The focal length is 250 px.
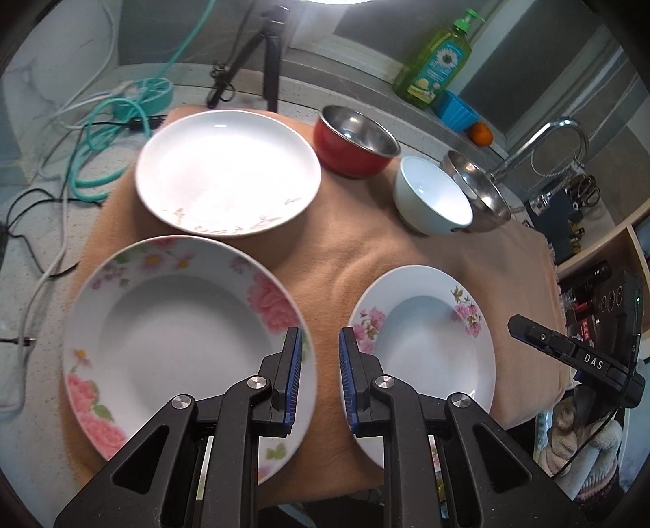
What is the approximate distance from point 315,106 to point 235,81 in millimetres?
167

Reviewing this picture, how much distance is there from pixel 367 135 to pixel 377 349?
271mm

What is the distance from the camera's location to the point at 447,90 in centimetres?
44.0

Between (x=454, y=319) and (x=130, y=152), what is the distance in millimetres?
455

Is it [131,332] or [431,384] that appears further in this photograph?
[431,384]

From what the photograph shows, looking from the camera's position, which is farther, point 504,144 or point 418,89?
point 504,144

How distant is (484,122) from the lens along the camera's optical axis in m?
0.543

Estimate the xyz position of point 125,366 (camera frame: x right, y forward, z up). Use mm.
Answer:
(-138, 126, -69)

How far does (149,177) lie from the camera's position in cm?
17.2

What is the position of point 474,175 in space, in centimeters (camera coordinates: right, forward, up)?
(27.2, 35.6, 16.5)

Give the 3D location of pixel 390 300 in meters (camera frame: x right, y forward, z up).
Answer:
(0.060, 0.208, -0.027)

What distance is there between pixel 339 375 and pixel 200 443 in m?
0.139

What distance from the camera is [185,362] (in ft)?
0.490

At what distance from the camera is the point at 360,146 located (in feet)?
0.771

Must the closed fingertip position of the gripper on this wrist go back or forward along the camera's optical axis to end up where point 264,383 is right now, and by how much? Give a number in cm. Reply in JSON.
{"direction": "back", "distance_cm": 5.3}

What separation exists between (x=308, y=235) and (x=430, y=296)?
0.135 metres

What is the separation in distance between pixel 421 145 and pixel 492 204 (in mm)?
227

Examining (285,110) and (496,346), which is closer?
(496,346)

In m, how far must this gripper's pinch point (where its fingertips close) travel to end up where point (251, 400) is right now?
0.064

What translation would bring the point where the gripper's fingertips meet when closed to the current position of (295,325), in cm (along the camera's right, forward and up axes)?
(-1.6, 3.2, -0.3)

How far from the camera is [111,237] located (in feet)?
0.521

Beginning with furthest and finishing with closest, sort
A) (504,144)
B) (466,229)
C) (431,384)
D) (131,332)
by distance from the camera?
(504,144)
(466,229)
(431,384)
(131,332)

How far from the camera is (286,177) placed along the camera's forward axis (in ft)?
0.800

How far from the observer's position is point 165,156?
0.193 meters

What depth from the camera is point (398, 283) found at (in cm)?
21.7

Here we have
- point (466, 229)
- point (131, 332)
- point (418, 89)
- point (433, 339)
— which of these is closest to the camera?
point (131, 332)

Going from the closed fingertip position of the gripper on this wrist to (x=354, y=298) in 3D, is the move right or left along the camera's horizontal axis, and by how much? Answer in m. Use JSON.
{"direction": "right", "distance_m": 0.031}
